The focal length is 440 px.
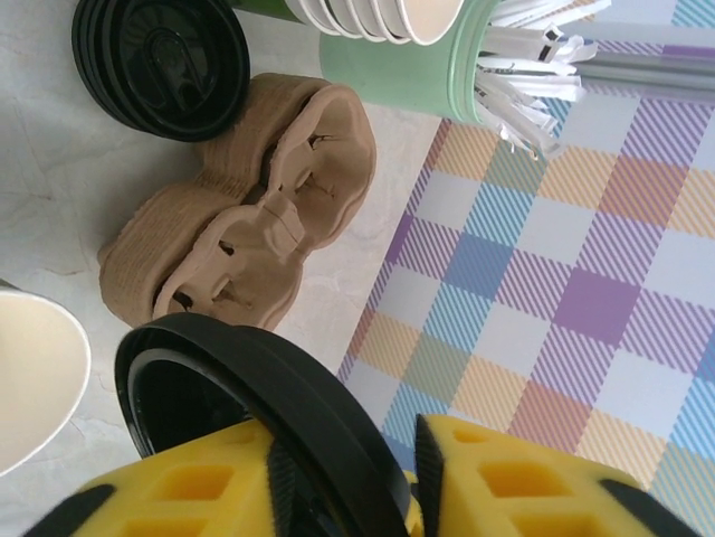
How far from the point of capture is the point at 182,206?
265 millimetres

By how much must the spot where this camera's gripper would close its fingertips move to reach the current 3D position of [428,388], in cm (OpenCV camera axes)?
(12.2, 15.4, 60.5)

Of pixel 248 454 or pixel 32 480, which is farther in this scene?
pixel 32 480

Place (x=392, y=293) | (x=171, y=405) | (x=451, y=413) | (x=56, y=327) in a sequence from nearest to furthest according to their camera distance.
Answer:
1. (x=171, y=405)
2. (x=56, y=327)
3. (x=451, y=413)
4. (x=392, y=293)

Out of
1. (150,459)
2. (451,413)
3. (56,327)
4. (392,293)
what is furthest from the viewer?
(392,293)

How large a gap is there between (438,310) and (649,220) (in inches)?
12.73

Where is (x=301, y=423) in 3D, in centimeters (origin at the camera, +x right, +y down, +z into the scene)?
(-0.8, 2.5, 7.3)

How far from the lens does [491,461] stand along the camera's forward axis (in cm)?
6.8

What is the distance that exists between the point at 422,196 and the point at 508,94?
0.430 meters

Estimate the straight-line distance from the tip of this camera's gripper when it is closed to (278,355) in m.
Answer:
0.025

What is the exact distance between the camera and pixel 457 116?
392 millimetres

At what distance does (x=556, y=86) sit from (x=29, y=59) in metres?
0.411

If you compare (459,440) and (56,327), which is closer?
(459,440)

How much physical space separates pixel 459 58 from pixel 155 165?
0.810ft

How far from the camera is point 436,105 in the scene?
0.389 meters

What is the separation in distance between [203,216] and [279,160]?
58 millimetres

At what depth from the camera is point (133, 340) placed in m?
0.098

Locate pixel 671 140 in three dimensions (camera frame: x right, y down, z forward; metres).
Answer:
(0.450, -0.182, 0.609)

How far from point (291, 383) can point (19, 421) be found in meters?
0.196

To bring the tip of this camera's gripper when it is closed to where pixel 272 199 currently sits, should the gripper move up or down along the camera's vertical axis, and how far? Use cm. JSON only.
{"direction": "up", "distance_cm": 8.1}

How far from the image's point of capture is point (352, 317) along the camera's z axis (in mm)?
661

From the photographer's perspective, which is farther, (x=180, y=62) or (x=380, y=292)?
(x=380, y=292)

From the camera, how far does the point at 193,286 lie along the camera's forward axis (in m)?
0.305

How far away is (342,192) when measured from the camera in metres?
0.353

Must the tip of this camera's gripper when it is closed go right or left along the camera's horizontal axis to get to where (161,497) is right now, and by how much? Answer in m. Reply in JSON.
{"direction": "left", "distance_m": 0.028}

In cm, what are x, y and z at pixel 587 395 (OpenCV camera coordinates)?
(32.5, 17.3, 60.0)

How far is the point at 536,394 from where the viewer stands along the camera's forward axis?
628 mm
